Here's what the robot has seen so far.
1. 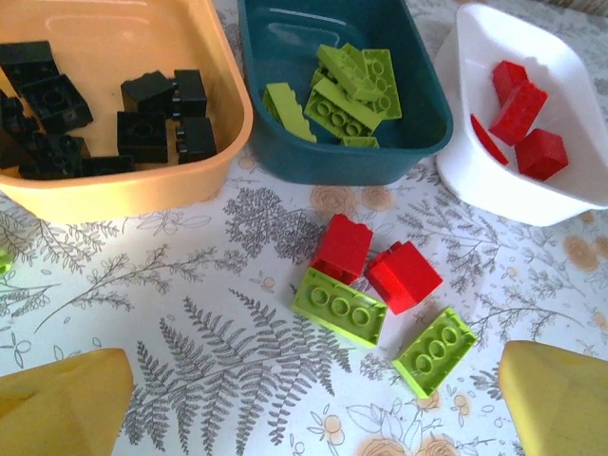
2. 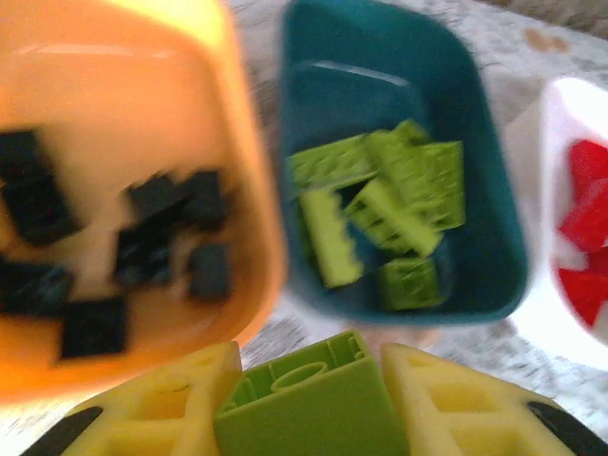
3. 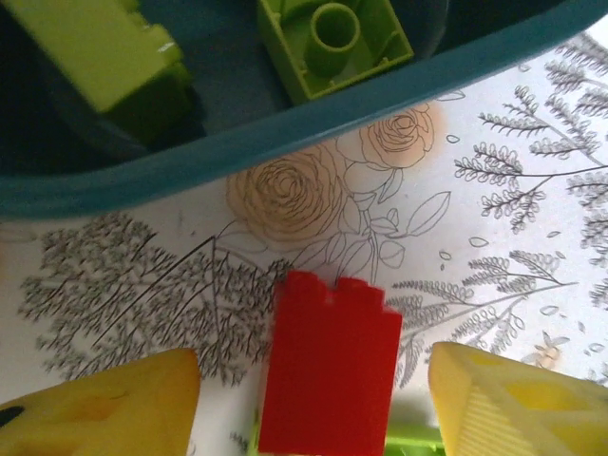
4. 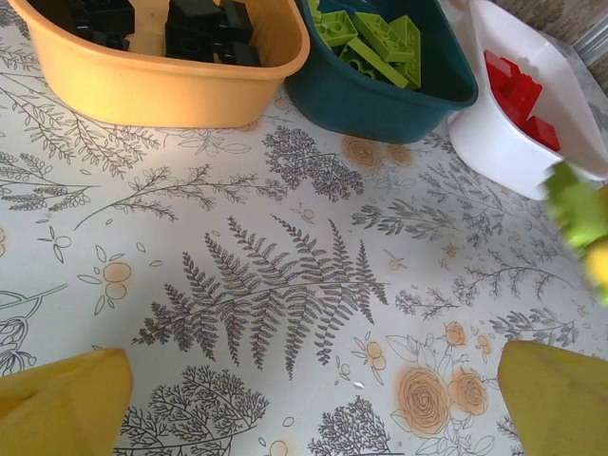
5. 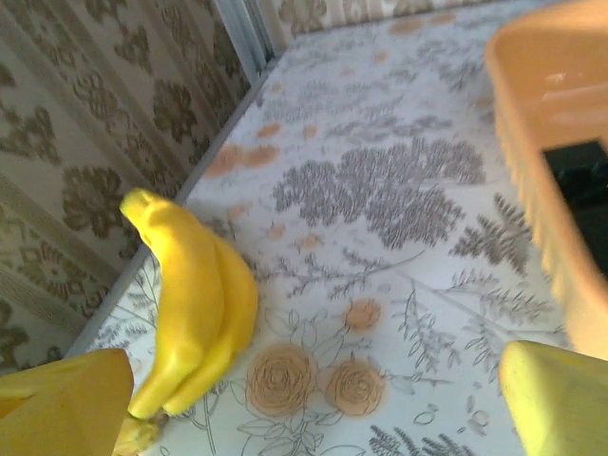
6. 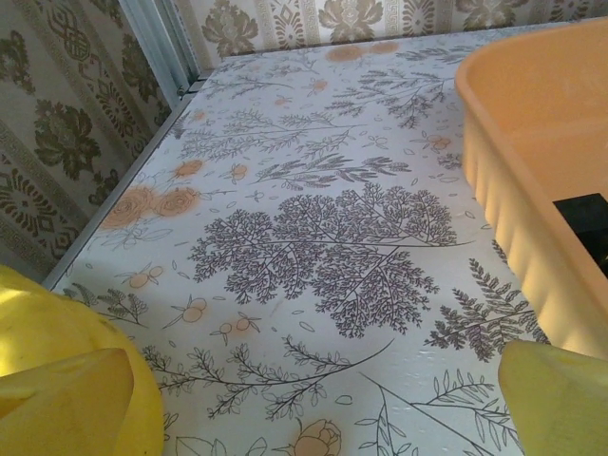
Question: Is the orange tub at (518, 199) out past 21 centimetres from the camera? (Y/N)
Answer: N

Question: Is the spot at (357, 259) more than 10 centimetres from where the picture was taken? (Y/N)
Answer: Y

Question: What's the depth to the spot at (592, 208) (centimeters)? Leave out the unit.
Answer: 15.5

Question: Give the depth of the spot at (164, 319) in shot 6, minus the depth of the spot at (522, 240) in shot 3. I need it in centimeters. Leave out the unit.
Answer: 6.8

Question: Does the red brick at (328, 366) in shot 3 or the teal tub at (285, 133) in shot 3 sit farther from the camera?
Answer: red brick

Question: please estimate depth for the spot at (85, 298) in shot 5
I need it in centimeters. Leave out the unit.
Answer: 32.9

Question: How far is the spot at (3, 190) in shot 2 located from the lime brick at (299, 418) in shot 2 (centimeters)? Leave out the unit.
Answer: 21.1

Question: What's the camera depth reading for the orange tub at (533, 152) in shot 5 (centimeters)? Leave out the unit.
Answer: 16.0

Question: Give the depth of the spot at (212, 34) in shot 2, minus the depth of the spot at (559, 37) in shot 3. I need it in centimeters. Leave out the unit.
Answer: 18.3

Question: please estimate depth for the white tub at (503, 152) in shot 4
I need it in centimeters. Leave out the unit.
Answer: 33.4

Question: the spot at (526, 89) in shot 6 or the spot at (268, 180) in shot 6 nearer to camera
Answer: spot at (526, 89) in shot 6

